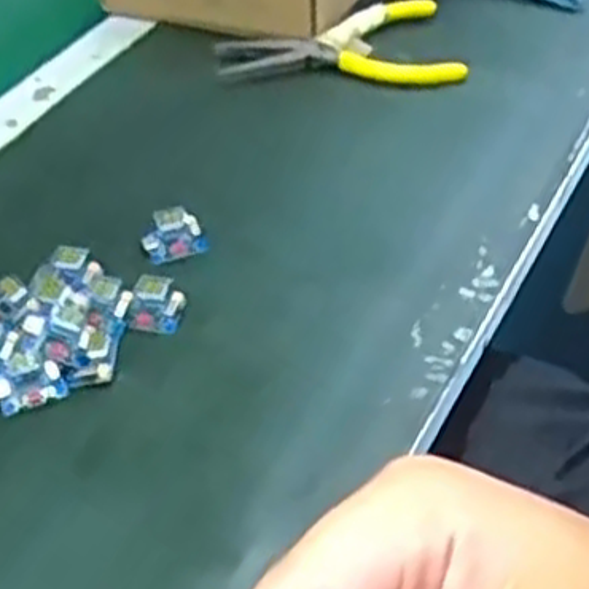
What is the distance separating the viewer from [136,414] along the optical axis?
1.520 ft

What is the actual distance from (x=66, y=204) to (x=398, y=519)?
15.63 inches

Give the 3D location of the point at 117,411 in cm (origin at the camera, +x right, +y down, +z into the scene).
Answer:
(-7.7, 5.1, 46.6)

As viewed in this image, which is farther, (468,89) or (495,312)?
(468,89)

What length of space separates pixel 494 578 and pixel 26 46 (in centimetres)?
207.8

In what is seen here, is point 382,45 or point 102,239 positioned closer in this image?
point 102,239

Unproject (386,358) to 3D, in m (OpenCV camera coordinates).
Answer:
(0.042, 0.029, 0.483)

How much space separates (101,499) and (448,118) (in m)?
0.326

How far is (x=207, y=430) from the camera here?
1.463ft

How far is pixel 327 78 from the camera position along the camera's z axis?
67.4 cm

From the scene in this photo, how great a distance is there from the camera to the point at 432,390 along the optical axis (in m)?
0.466

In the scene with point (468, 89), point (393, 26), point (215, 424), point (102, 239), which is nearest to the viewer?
point (215, 424)

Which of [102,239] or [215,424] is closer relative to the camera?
[215,424]

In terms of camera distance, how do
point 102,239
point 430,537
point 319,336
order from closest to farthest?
point 430,537 → point 319,336 → point 102,239

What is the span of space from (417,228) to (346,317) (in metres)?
0.077

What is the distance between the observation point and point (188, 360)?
1.615 ft

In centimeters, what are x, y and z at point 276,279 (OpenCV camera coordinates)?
(-0.9, -0.7, 52.7)

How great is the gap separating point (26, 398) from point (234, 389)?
0.301ft

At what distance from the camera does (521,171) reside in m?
0.590

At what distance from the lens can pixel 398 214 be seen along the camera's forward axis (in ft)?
1.849

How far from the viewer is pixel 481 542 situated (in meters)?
0.232

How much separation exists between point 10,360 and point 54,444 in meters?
0.051

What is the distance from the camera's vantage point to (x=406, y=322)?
50.3 cm
